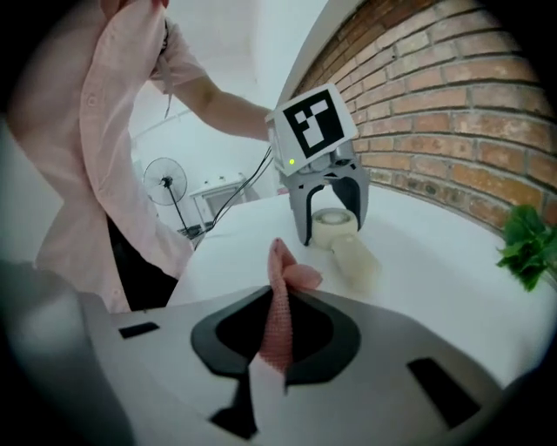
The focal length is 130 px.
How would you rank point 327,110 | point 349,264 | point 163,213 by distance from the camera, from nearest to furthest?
1. point 327,110
2. point 349,264
3. point 163,213

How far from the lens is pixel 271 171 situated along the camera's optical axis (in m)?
2.184

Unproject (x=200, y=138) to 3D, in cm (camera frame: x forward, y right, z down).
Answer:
(178.9, -128.8, -137.5)

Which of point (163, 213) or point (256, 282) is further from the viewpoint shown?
point (163, 213)

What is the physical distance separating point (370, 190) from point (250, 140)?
2132 mm

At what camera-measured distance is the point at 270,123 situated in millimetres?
115

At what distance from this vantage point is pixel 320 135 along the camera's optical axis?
11.1 cm

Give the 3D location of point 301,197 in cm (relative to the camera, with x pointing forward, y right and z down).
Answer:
(17.2, 3.1, -3.1)

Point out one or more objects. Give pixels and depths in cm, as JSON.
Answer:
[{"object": "fan", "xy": [165, 181], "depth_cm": 168.6}, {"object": "cloth", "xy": [280, 314], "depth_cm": 7.5}]

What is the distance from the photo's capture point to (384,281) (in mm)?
115

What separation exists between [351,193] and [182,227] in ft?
9.576

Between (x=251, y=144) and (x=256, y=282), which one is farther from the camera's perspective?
(x=251, y=144)

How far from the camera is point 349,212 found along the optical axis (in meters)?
0.186

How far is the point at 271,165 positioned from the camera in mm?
2143

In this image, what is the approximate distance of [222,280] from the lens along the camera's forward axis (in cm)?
16.4

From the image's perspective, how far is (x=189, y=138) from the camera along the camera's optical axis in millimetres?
1748

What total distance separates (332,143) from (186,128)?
105.02 inches
